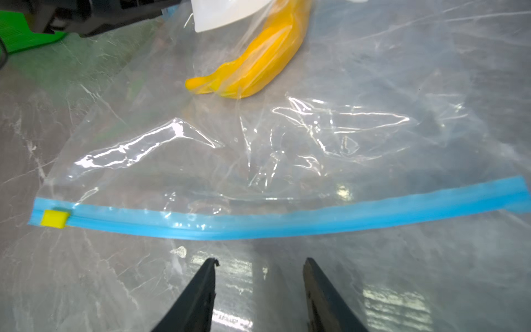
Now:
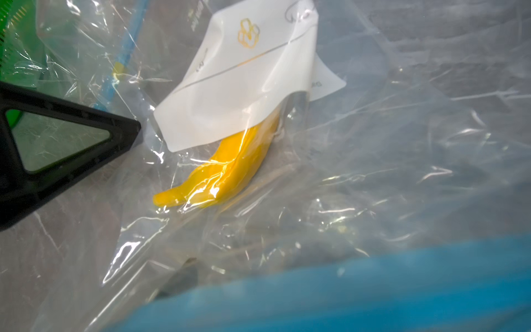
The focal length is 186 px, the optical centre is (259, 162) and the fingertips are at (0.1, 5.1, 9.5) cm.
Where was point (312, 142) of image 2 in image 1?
[363, 49]
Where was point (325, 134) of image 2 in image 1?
[376, 42]
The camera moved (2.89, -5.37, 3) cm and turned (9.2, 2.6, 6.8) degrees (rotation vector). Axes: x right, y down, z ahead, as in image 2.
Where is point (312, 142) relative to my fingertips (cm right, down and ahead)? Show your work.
Same point in image 1: (363, 49)
Lens distortion: small, but non-square pixels can throw off triangulation
Depth by eye: about 13.1 cm
Right of the camera = (x - centre x) * depth / focal length = (312 - 259) * 13.1 / 186 = 3.7 cm
Down from the camera = (y - centre y) * depth / focal length = (142 - 162) * 13.1 / 186 = -1.4 cm
From the fingertips = (right, down, depth) - fingertips = (3.7, -1.4, 13.1) - (0.1, 5.1, 9.5) = (3.6, -6.5, 3.6) cm
Would the fingertips close on that exact spot? no
